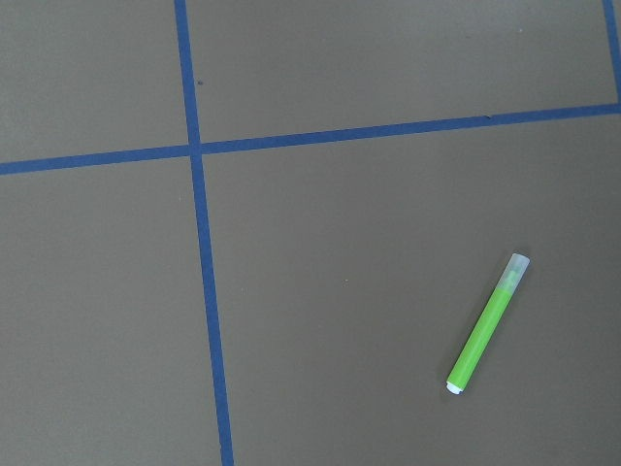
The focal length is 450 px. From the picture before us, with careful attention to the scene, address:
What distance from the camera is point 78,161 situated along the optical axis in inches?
15.41

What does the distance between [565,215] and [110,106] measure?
42.3cm

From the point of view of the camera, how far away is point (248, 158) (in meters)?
0.401

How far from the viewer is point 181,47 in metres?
0.403

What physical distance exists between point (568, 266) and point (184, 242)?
0.347m

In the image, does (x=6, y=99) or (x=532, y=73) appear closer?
(x=6, y=99)

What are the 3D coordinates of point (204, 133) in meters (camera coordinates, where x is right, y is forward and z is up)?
(-0.094, 0.400, 0.090)

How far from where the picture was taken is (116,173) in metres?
0.393

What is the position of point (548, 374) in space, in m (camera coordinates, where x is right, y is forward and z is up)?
(0.215, 0.406, -0.126)

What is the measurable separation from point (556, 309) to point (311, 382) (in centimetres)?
23.2

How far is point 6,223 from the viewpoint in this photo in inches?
15.14

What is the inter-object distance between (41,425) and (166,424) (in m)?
0.104

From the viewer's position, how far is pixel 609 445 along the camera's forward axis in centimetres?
40.5

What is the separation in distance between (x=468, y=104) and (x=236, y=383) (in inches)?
12.88

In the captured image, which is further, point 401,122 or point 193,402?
point 401,122

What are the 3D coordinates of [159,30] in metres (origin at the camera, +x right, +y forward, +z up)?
(-0.135, 0.403, 0.183)

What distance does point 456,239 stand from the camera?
16.07 inches

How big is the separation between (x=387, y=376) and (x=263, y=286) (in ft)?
0.442

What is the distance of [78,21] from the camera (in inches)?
15.71

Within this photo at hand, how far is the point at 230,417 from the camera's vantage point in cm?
38.7
